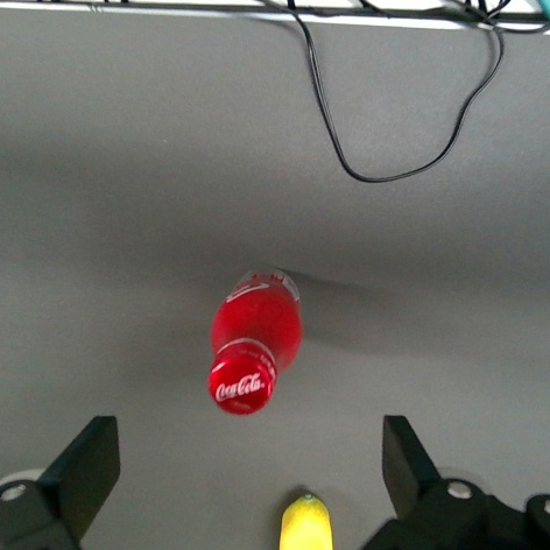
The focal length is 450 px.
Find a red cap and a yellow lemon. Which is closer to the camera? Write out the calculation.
Red cap: pixel (242, 369), depth ≈ 18.1 cm
Yellow lemon: pixel (305, 523), depth ≈ 33.9 cm
Comparison: 18.1 < 33.9
Answer: red cap
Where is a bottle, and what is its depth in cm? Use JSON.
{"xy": [256, 331], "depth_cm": 21.5}
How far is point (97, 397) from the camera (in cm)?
37.4
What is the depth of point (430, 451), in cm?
37.0
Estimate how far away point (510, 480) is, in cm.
37.1
